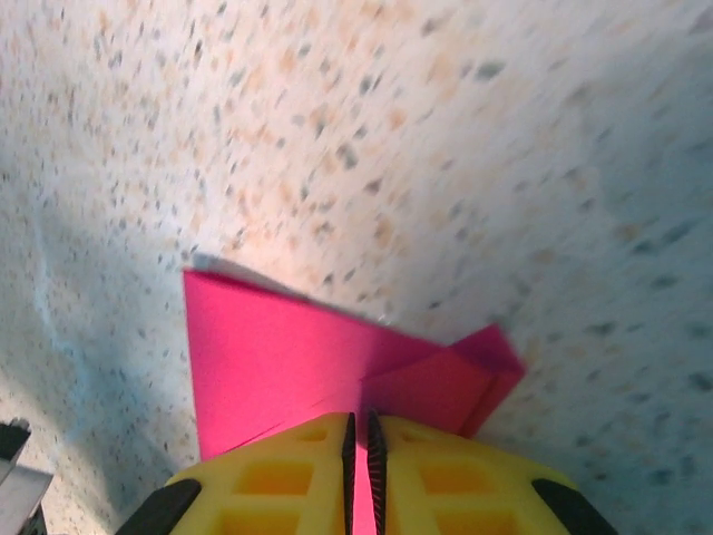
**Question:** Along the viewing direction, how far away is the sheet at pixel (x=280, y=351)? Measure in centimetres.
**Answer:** 10.3 cm.

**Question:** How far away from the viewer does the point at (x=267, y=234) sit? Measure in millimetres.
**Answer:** The depth is 97 mm.

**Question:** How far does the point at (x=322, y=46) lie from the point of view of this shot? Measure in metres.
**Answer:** Around 0.078 m.

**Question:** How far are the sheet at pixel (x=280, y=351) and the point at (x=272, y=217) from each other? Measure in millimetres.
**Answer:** Around 31 mm, point to point.

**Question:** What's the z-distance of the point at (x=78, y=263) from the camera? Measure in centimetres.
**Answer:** Looks like 15.1 cm.

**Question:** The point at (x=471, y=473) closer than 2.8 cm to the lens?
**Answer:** no

